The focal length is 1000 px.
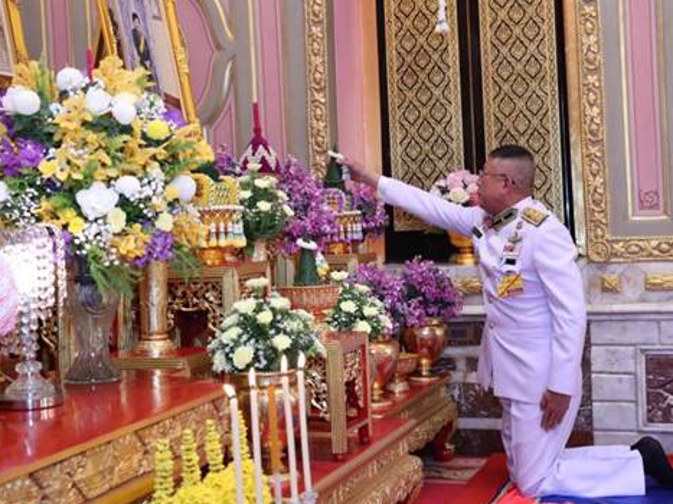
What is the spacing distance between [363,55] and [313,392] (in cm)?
306

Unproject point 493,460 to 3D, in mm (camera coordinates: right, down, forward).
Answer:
(807, 1069, 5119)

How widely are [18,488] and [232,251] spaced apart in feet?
6.25

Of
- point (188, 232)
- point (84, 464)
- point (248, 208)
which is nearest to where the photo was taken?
point (84, 464)

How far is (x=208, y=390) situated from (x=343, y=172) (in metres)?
2.26

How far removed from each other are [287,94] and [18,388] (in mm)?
3075

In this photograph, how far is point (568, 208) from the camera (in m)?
5.50

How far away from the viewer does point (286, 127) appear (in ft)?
17.4

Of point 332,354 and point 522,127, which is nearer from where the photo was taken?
point 332,354

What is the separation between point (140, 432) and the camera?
7.52 ft

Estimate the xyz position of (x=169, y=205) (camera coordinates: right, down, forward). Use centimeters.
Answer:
(-47, -13, 284)

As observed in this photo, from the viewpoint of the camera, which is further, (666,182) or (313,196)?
(666,182)

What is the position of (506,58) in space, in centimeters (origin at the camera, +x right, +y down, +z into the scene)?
(97, -110, 564)

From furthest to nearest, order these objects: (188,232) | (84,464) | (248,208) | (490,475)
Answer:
(490,475) → (248,208) → (188,232) → (84,464)

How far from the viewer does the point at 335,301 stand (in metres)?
3.89

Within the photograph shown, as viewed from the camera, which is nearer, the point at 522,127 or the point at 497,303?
the point at 497,303

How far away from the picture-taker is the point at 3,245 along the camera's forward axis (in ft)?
7.84

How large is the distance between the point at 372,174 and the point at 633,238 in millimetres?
1468

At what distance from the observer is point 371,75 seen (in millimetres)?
5922

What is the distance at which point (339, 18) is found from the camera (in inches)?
219

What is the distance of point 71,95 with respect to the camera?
2.72m

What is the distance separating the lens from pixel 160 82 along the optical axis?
4526 mm

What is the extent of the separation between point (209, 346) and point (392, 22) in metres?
3.24
